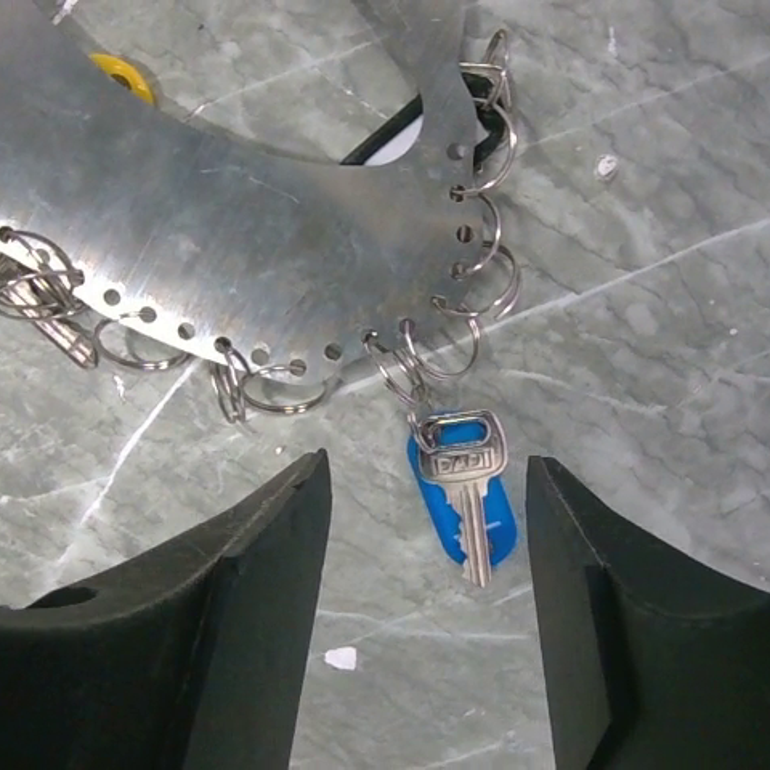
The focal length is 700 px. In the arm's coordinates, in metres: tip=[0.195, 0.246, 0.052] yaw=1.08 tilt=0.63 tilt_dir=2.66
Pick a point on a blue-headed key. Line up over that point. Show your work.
Blue-headed key: at (456, 457)
Where the gripper would land: (437, 412)
Offset right in the image ≈ 0.005 m
Offset up in the image ≈ -0.013 m
Image right, in the arm's axes = (cos(yaw), sin(yaw)) = (cos(1.08), sin(1.08)) = (0.471, 0.882)
Image up, in the arm's axes = (-sin(yaw), cos(yaw)) = (-0.882, 0.471)
Move = offset right × image right + offset up × image up = 0.005 × (0.471, 0.882) + (-0.013) × (-0.882, 0.471) = (0.014, -0.002) m
Target = tip + move = (0.195, 0.246) + (0.014, -0.002) = (0.209, 0.244) m
Length of the move = √(0.014² + (-0.002)²) = 0.014 m
Already lined up (within 0.02 m)? 0.014 < 0.02, so yes
